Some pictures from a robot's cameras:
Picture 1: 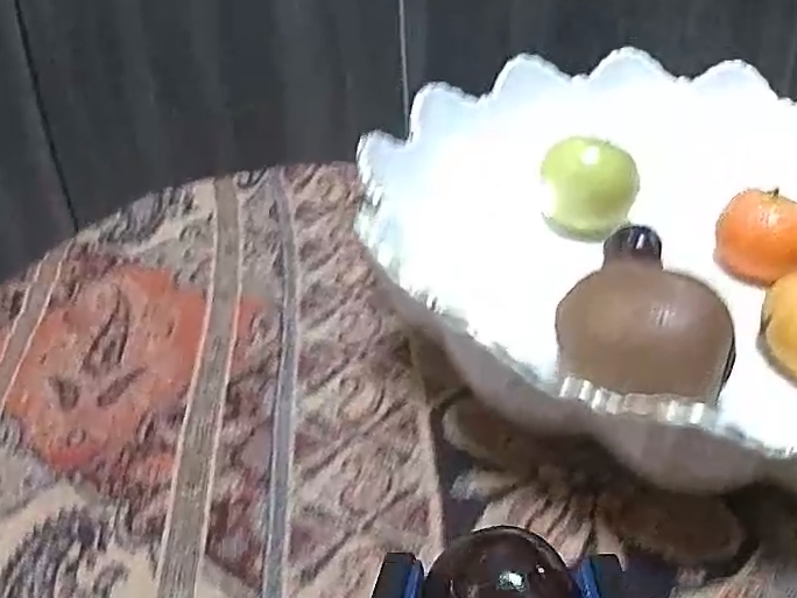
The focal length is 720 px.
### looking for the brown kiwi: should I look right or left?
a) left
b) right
b

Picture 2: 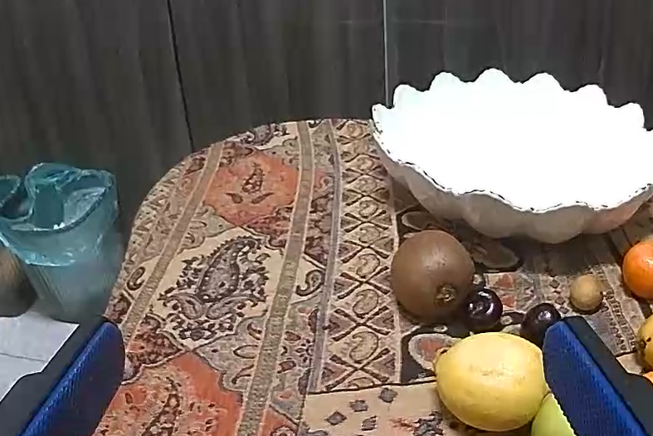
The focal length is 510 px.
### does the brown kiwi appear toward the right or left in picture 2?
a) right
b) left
a

